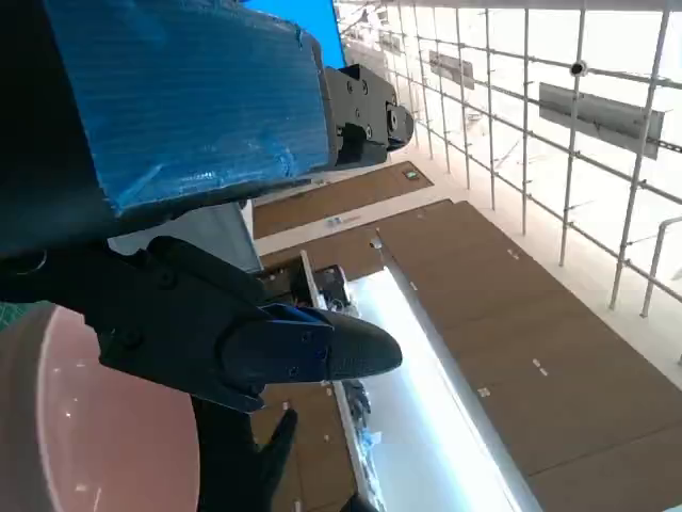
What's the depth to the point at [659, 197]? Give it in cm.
268.4 cm
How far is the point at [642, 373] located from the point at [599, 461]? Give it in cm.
64.8 cm
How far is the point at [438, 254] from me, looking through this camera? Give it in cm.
355.9 cm
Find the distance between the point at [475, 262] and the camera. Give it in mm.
3383 mm
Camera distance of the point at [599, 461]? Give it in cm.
201.4 cm
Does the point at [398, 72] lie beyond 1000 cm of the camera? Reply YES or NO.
NO
